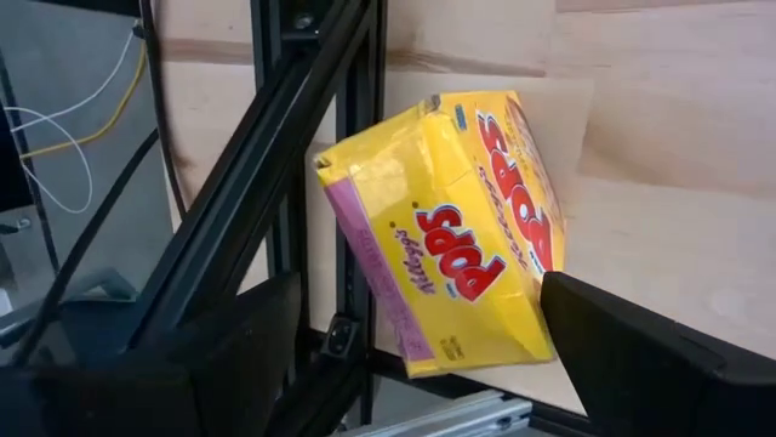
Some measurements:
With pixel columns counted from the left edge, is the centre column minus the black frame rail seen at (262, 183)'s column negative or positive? Positive
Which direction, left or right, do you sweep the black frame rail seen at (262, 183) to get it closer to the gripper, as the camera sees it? Right
